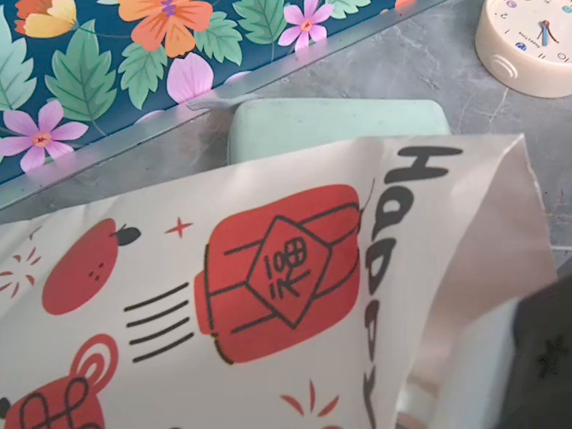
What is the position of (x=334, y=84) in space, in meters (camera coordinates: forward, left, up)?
(0.451, -0.048, 0.111)

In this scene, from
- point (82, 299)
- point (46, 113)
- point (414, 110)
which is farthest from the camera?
point (46, 113)

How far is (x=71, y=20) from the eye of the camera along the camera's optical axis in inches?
14.87

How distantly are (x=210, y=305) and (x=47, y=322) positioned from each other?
3.03 inches

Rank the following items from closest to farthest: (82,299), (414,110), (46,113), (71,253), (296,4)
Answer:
(82,299) → (71,253) → (414,110) → (46,113) → (296,4)

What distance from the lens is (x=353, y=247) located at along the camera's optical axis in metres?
0.146

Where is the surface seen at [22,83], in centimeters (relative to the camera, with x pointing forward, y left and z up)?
(39.0, 17.8, 8.6)

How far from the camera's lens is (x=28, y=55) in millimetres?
380

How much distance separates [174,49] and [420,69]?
218 mm

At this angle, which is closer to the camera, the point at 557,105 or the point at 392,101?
the point at 392,101

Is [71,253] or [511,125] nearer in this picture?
[71,253]

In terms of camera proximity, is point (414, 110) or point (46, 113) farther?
point (46, 113)

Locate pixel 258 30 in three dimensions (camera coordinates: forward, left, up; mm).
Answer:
(462, 20, 155)

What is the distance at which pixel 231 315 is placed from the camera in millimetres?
161

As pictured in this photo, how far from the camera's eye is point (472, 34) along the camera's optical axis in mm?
479

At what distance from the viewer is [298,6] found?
466 millimetres

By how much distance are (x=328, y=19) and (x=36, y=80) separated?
0.840 feet

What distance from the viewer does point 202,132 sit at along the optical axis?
1.409 ft

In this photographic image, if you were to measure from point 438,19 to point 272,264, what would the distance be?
421 mm

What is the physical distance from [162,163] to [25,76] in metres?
0.102

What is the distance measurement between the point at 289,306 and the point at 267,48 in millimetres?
372

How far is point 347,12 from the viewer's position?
0.500 m

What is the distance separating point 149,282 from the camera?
19.1cm
